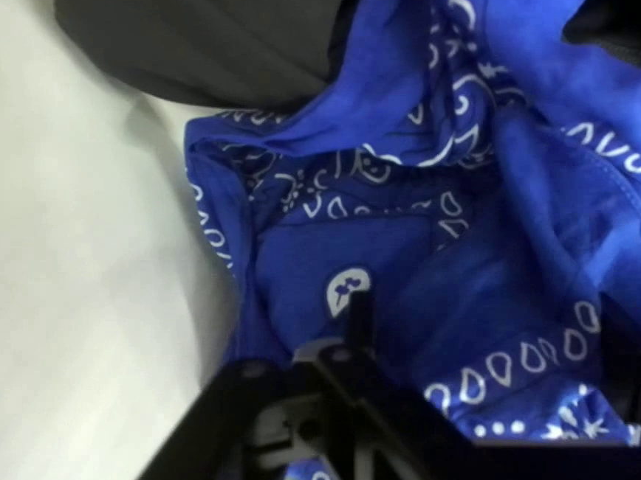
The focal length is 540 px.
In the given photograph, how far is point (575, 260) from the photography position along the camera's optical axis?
0.132 m

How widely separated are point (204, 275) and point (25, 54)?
8.8 cm

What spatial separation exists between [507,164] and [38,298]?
122 millimetres

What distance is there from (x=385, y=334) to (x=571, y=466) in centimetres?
6.7

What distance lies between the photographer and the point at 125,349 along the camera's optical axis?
0.512 ft

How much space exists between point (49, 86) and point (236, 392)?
11.7 centimetres

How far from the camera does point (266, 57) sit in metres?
0.140

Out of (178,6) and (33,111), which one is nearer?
(178,6)

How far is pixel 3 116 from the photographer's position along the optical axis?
151mm

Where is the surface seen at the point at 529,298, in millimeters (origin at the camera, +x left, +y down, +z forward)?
(-56, 16, 140)

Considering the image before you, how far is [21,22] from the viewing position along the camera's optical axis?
17.2cm

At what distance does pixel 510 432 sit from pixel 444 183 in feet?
0.247

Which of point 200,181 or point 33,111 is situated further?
point 200,181

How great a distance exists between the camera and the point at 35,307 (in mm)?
136

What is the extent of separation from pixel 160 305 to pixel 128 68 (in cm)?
7.3

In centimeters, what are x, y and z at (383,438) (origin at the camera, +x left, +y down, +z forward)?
(-1.0, 3.3, 8.8)

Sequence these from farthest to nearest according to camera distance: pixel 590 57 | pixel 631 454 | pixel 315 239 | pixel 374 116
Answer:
1. pixel 315 239
2. pixel 374 116
3. pixel 590 57
4. pixel 631 454

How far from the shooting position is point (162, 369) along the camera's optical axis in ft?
0.543

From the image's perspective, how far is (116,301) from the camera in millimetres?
161

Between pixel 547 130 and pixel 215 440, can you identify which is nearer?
pixel 215 440

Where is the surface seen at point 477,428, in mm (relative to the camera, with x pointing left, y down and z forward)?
(-39, 46, 130)

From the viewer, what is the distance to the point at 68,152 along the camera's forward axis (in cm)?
16.8

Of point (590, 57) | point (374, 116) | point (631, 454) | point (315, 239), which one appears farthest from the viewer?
point (315, 239)
